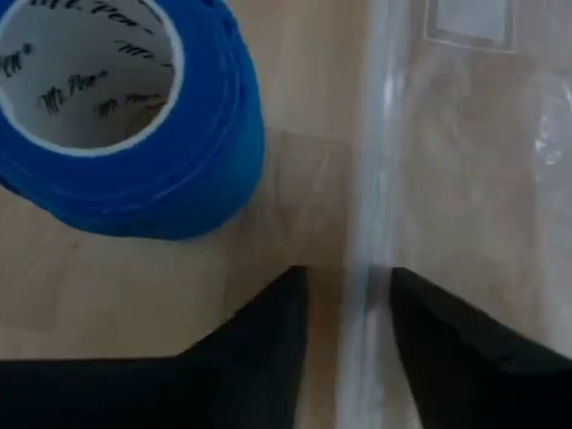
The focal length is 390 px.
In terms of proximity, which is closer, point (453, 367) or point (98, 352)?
point (453, 367)

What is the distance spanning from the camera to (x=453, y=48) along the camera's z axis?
4.55 inches

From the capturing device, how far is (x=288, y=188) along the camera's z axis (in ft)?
0.364

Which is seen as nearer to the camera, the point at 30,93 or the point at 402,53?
the point at 30,93

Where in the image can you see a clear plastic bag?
(522, 155)

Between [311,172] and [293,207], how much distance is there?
0.038ft

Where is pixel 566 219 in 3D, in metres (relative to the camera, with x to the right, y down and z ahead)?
(0.086, 0.002, 0.112)

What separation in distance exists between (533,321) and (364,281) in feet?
0.175

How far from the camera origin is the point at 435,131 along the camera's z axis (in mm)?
113

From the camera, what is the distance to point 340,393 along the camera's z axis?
0.107m

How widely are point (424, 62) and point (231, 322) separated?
0.311 ft

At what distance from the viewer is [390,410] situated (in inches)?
4.23

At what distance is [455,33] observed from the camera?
116mm

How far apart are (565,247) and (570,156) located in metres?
0.028

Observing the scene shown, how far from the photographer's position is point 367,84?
4.48 inches

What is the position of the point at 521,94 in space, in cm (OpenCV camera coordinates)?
(7.3, -3.7, 11.5)

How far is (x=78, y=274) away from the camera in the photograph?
108 mm

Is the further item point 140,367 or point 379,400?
point 379,400
